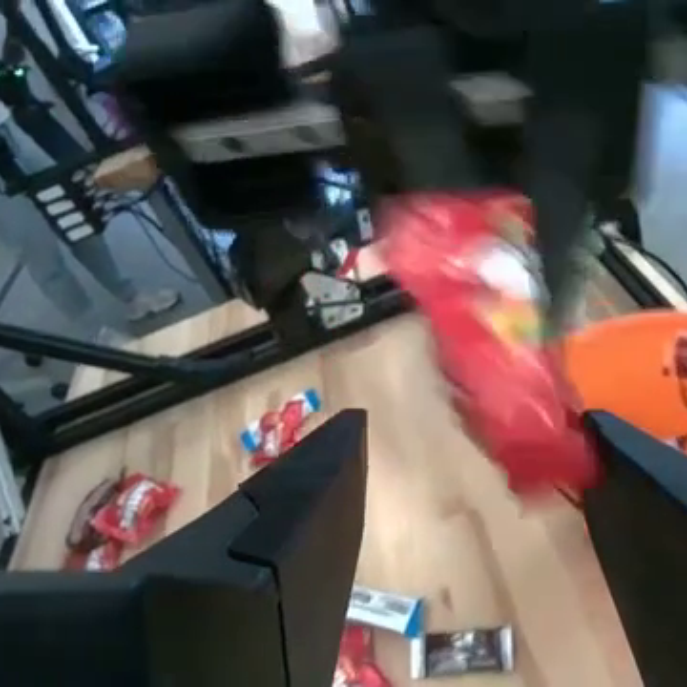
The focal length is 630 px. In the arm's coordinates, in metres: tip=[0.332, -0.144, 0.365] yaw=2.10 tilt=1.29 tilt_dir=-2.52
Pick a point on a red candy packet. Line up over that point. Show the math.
Red candy packet: pixel (455, 247)
Where the gripper would land: (488, 444)
Error right in the image ≈ 0.002 m
Error up in the image ≈ 0.027 m
Image right, in the arm's axes = (cos(yaw), sin(yaw)) = (cos(2.10), sin(2.10)) = (-0.505, 0.863)
Image up, in the arm's axes = (-sin(yaw), cos(yaw)) = (-0.863, -0.505)
Move = error right × image right + error up × image up = 0.002 × (-0.505, 0.863) + 0.027 × (-0.863, -0.505) = (-0.024, -0.012) m
New position = tip + move = (0.332, -0.144) + (-0.024, -0.012) = (0.308, -0.156) m
Length of the move = √((-0.024)² + (-0.012)²) = 0.027 m
Lined up before the move (within 0.02 m)? 0.027 ≥ 0.02, so no
